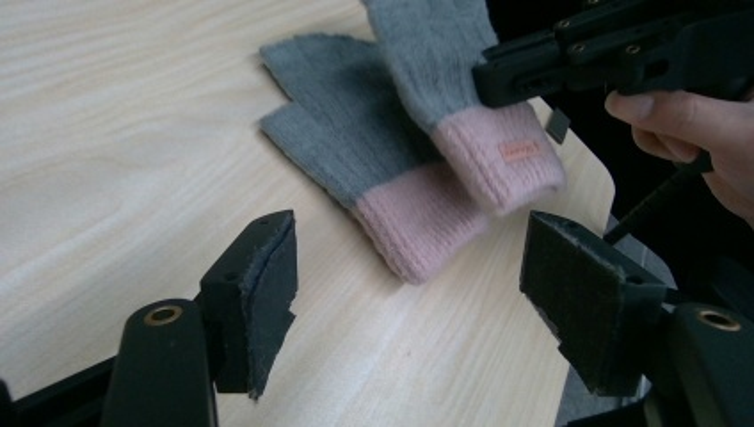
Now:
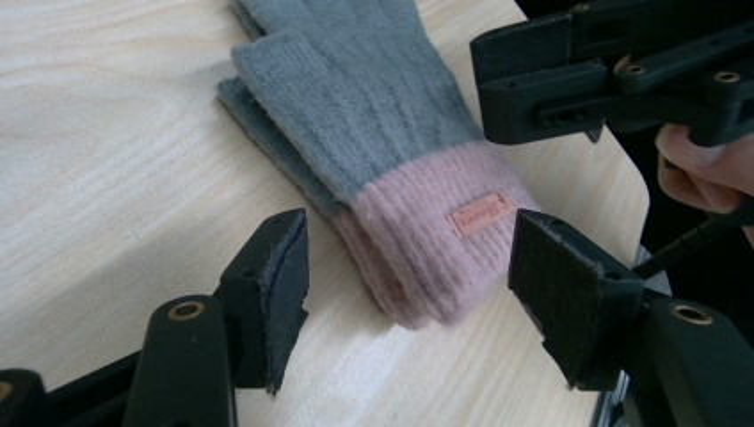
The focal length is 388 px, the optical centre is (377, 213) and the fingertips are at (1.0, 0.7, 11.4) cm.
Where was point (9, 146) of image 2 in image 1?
[135, 173]
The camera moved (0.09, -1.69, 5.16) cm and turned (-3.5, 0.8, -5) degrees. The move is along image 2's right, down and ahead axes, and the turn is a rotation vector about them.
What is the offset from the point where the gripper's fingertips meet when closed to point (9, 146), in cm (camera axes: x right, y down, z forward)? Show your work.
Same point in image 1: (135, 173)
Lens distortion: small
Without the rotation = (135, 173) rotated by (3.5, -0.8, 5) degrees = (131, 127)
Parallax in x = 131 − 9 = 122 px
Pixels from centre = 131 − 377 = -246 px
Depth = (focal length × move right − pixels from centre × move ahead) / parallax = (388 × 0.09 − (-246) × 5.16) / 122 = (34.92 − (-1269.36)) / 122 = 1304.28 / 122 = 10.7 cm
Right of the camera ≈ -10.3 cm
Down from the camera ≈ -1.9 cm
Offset = (right, down, depth) − fingertips = (-10.3, -1.9, 10.7) − (1.0, 0.7, 11.4) = (-11.3, -2.6, -0.7) cm
Between the fingers? no
